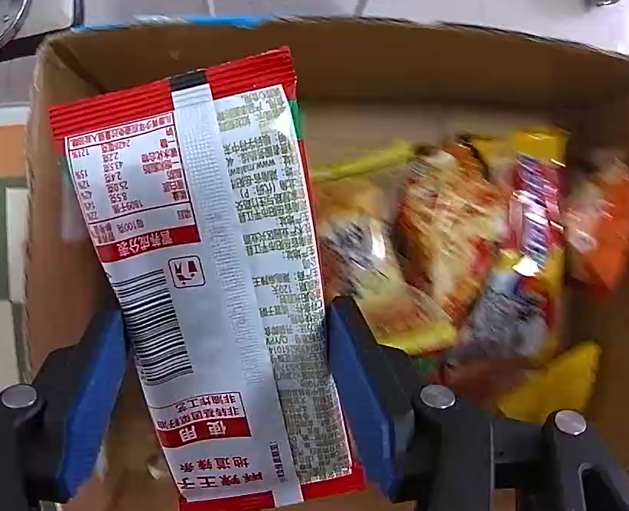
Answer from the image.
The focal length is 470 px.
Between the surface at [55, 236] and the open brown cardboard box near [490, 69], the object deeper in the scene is the open brown cardboard box near [490, 69].
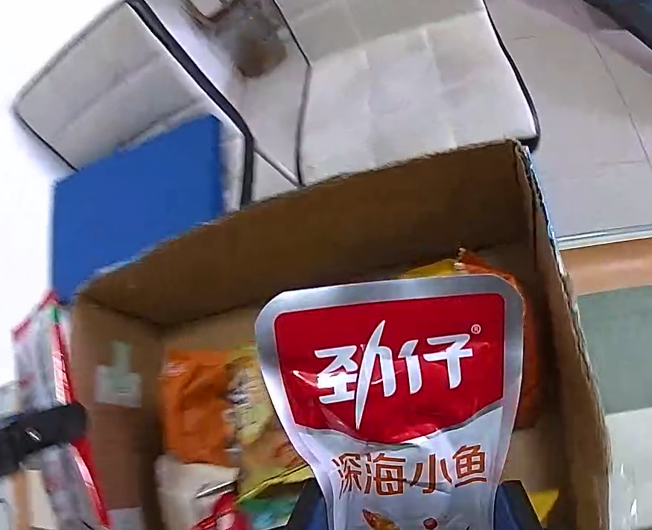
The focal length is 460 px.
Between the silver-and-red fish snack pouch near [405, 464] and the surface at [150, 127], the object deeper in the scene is the surface at [150, 127].
